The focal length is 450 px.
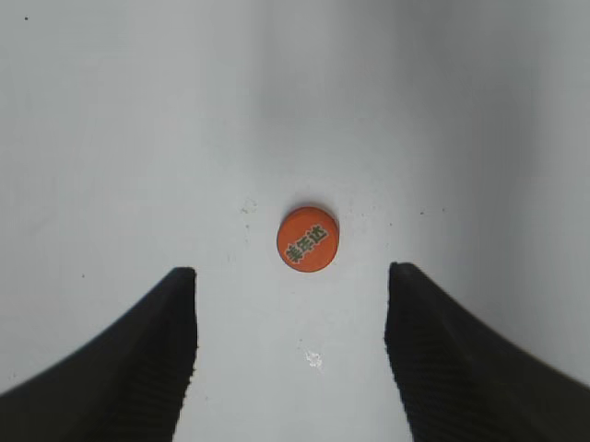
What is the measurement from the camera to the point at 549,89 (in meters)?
0.177

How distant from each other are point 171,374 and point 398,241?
4.98 inches

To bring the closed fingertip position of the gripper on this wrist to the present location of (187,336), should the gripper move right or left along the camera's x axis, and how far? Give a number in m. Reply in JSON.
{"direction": "left", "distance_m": 0.025}

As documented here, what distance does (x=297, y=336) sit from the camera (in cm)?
21.8

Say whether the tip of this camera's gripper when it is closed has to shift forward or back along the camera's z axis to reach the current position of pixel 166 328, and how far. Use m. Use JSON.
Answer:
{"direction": "back", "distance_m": 0.027}

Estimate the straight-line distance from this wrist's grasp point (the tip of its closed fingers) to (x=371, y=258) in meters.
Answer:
0.089

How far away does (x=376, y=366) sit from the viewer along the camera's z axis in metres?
0.215

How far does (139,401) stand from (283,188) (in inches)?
5.14

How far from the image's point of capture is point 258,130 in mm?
197

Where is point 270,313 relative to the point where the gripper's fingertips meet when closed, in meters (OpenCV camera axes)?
(-0.012, 0.027, 0.096)

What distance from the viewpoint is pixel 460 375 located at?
2.89 inches

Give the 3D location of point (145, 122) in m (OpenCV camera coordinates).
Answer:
(-0.068, -0.036, 0.204)

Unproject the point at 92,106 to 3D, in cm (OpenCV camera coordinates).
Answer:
(-9.2, -4.4, 20.6)

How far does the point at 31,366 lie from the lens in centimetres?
24.6

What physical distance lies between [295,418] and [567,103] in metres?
0.188

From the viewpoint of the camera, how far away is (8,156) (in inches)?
8.63

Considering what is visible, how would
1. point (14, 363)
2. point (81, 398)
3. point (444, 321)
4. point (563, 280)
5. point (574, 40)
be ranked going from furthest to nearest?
point (14, 363) > point (563, 280) > point (574, 40) > point (444, 321) > point (81, 398)

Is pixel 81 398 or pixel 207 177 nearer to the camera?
pixel 81 398

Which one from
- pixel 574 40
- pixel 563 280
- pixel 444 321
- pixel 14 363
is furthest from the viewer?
pixel 14 363

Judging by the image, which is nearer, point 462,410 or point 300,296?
point 462,410

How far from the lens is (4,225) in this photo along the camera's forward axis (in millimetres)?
229

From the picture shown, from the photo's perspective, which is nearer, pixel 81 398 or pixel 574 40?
pixel 81 398

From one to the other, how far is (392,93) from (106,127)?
0.128m

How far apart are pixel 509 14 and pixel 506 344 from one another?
140 millimetres

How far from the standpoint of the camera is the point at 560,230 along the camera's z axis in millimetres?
189

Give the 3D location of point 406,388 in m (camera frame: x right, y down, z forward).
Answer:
(0.025, 0.042, 0.105)

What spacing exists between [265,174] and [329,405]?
119mm
